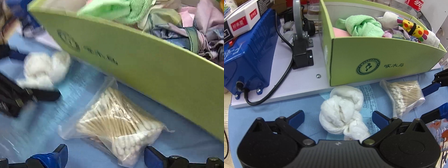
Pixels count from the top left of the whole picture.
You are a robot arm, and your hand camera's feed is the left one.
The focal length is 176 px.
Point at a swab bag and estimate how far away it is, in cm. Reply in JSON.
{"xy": [118, 130], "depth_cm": 15.3}
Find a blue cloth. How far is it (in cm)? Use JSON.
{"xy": [188, 144], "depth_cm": 15.2}
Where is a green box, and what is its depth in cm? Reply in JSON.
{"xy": [188, 83], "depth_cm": 10.7}
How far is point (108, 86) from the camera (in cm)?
20.5
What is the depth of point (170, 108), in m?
0.17
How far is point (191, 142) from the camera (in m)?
0.15
